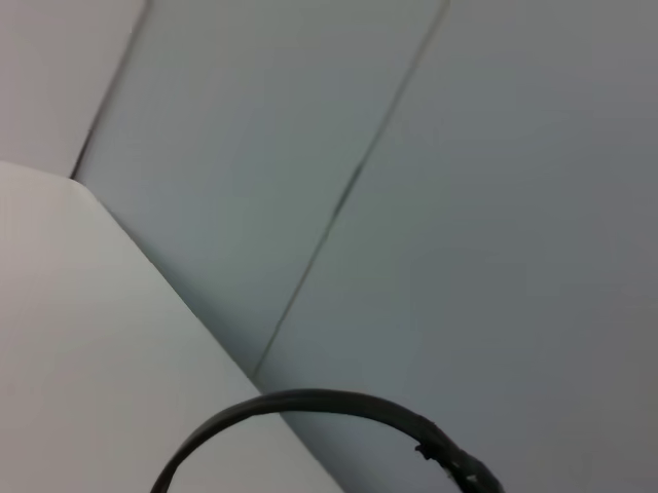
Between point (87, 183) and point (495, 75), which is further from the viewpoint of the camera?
point (87, 183)

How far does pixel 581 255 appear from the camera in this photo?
1.227 ft

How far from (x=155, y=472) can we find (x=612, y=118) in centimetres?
34.1

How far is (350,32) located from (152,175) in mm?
285

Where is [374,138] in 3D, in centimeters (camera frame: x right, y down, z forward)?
(3.1, -8.8, 49.9)

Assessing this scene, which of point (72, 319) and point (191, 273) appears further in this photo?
point (191, 273)

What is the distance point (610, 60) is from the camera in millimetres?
380

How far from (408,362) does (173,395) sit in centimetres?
17.1

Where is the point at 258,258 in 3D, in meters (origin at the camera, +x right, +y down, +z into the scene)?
(-0.071, 0.010, 0.571)

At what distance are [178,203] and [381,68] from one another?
0.271 meters

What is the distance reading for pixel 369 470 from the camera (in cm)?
45.7

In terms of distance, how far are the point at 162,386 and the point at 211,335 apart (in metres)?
0.112

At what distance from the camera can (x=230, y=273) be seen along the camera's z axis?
1.945ft

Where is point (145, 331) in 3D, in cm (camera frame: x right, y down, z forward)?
(-15.6, 6.9, 51.4)

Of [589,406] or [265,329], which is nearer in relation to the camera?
[589,406]

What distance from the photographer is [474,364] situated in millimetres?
412

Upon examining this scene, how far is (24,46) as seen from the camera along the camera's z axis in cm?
66.6

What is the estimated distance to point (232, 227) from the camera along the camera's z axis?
1.959ft

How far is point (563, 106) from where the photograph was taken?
1.299 ft

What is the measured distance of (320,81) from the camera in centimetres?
54.5

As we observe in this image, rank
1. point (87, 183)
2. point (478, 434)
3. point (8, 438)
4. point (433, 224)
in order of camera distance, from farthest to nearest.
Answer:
point (87, 183)
point (433, 224)
point (478, 434)
point (8, 438)

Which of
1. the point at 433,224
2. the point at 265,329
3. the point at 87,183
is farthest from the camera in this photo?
the point at 87,183

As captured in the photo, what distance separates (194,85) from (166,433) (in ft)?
1.263
